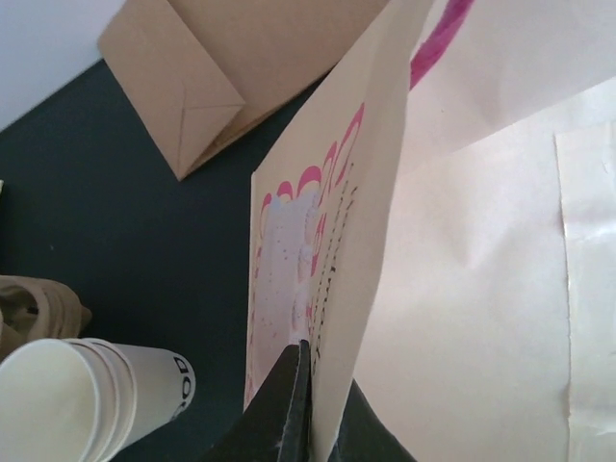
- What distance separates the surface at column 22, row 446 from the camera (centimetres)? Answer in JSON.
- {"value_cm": 23.0}
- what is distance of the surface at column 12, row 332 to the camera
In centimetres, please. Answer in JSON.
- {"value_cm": 29.7}
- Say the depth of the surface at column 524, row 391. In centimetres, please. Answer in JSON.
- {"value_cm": 30.0}
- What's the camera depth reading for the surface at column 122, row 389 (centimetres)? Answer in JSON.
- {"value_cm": 24.8}
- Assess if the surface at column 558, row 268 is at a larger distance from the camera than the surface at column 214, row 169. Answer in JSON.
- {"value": false}
